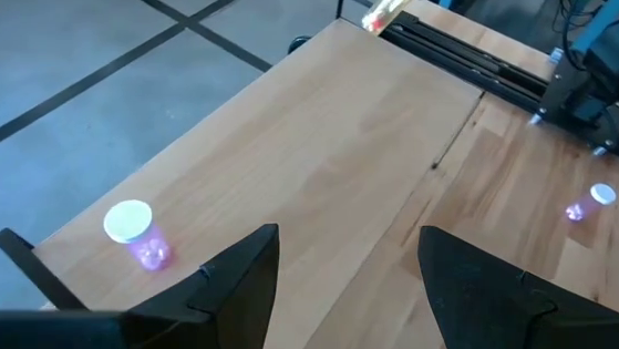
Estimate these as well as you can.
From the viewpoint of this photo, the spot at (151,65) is 178.0 cm away.
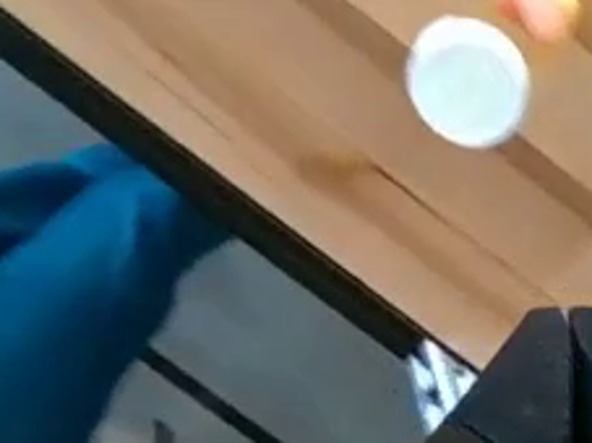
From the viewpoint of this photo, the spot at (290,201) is 31.6 cm away.
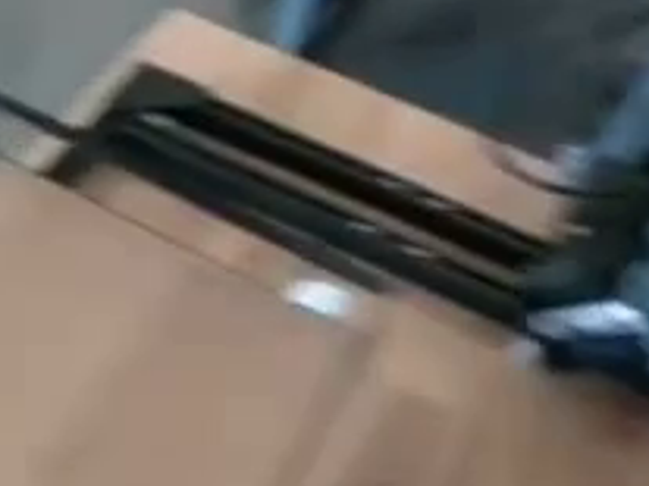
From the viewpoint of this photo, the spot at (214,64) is 81.5 cm away.
